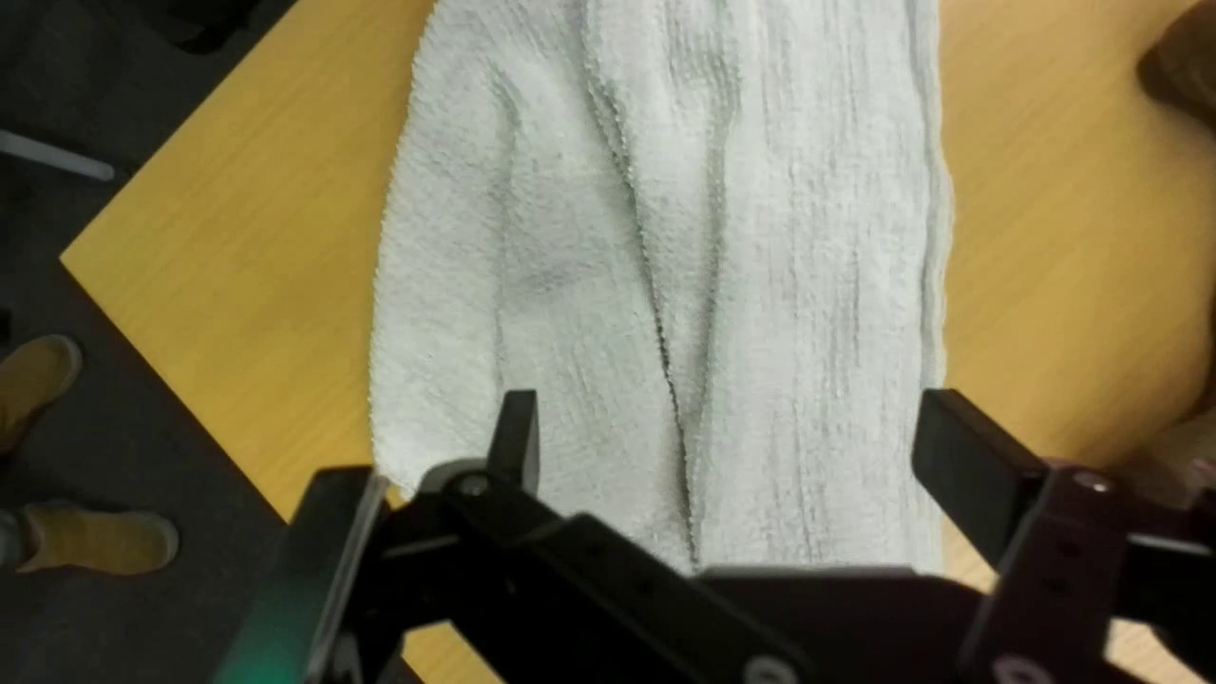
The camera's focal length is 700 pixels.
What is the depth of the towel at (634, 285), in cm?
27.4
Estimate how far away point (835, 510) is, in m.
0.27
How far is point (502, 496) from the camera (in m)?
0.11
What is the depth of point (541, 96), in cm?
27.6
